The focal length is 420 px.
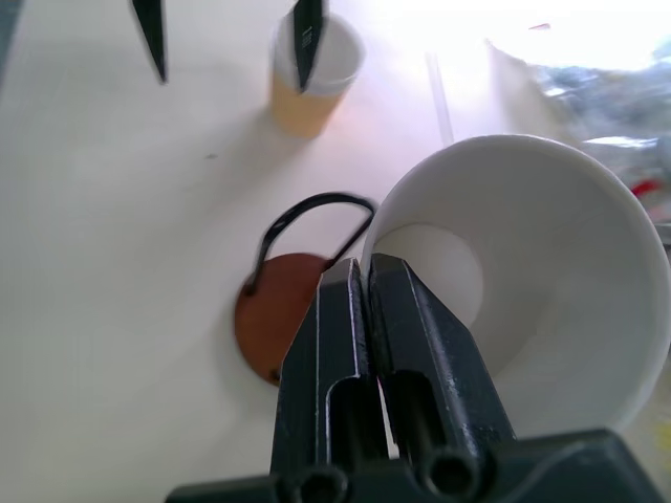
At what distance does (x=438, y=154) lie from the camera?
0.290 feet

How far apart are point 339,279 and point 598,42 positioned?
1.993ft

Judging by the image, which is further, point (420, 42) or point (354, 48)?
point (420, 42)

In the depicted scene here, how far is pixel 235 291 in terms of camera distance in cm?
30.5

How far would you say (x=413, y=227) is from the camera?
13.7 centimetres

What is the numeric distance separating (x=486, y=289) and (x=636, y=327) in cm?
5.4

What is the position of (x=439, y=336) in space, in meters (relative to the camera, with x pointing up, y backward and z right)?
(-0.013, -0.064, 0.017)

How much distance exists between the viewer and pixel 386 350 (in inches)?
2.52

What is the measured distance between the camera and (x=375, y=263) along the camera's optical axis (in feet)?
0.267

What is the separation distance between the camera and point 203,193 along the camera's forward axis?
0.325m

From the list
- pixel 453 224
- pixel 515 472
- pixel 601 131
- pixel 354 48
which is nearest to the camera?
pixel 515 472

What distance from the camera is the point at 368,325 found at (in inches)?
2.80

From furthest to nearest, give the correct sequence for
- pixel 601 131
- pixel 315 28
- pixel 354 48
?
pixel 601 131
pixel 354 48
pixel 315 28

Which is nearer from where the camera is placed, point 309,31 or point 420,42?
point 309,31

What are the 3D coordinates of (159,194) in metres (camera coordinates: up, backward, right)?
(0.043, -0.314, -0.130)

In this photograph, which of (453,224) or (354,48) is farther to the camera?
(354,48)

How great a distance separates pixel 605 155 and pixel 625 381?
422 millimetres

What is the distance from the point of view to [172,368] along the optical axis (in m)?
0.272

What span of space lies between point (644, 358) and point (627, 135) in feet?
1.486

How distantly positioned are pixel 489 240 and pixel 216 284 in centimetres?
21.9

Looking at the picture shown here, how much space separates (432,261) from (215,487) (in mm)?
102

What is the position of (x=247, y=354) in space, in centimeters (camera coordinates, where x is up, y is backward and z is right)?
(-7.2, -28.8, -5.7)

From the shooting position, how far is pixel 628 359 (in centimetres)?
8.8
